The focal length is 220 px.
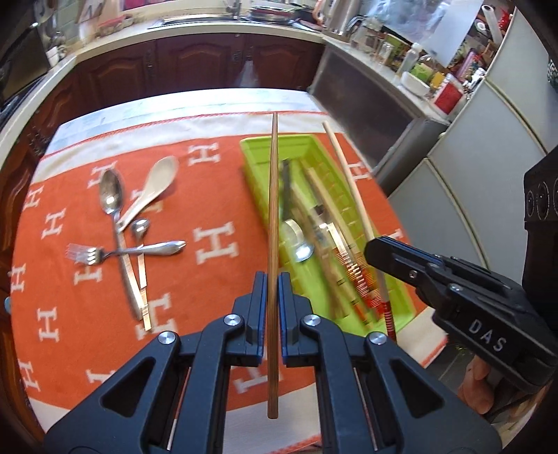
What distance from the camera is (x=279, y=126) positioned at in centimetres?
38.7

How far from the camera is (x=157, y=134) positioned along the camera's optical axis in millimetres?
315

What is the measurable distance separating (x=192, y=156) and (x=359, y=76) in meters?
0.733

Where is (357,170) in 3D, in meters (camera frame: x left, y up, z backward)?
(-0.158, 0.092, -0.372)

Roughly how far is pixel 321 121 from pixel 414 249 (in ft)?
1.293

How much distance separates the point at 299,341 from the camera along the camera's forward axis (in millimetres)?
73

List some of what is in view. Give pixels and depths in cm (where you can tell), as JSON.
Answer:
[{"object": "green tray", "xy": [256, 147], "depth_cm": 29.4}, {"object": "small spoon", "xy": [140, 227], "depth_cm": 22.7}, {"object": "white ceramic spoon", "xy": [153, 188], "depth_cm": 25.1}, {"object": "fork", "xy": [87, 253]}, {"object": "metal spoon", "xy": [111, 194], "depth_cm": 22.6}, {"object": "grey appliance", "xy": [377, 115], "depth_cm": 64.4}]

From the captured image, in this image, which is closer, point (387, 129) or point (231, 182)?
point (231, 182)

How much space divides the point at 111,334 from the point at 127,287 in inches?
2.39

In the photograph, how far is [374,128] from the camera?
67.4 centimetres

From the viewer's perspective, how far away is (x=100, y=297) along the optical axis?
176 millimetres

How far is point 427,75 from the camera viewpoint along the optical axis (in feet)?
1.805

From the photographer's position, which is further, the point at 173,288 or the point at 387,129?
the point at 387,129

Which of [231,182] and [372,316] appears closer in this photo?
[372,316]

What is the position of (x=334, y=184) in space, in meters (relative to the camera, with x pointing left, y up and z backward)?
(-0.087, 0.049, -0.295)

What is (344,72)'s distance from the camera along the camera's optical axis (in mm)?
710

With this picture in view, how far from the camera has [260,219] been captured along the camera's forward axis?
0.274m

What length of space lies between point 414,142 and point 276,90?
460 millimetres
